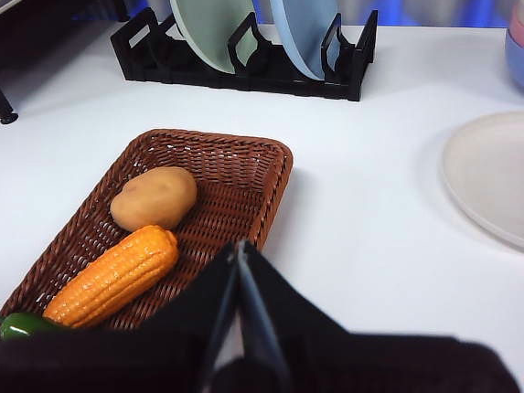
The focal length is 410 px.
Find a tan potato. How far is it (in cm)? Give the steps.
Position in the image: (155, 197)
Endpoints: (112, 201), (197, 196)
Apparent span = sqrt((197 - 112)^2 + (201 - 196)^2) = 85 px
Real span: about 8.5 cm
Depth = focal length * real span / apparent span = 410 * 8.5 / 85 = 41.0 cm
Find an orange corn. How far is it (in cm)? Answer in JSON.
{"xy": [113, 274], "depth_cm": 35.9}
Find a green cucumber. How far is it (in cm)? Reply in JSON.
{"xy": [24, 324], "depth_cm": 32.5}
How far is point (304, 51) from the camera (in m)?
0.576
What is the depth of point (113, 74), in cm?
75.0
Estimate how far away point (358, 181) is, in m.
0.478
